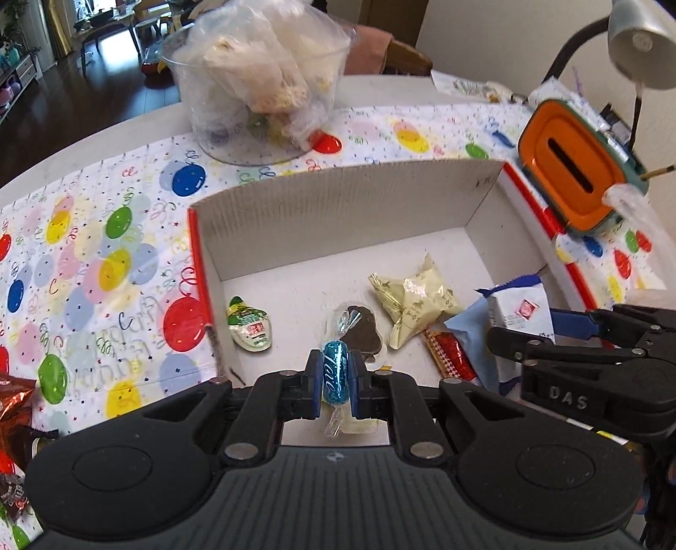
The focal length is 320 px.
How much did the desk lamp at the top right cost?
The photo can't tell us what the lamp cost.
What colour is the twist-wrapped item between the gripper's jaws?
It is bright blue.
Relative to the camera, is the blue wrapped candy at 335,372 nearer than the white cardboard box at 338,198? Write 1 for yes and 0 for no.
1
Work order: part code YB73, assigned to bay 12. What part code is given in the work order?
Part code YB73
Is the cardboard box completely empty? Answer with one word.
No
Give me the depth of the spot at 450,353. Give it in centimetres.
24
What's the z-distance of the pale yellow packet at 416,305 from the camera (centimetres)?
25
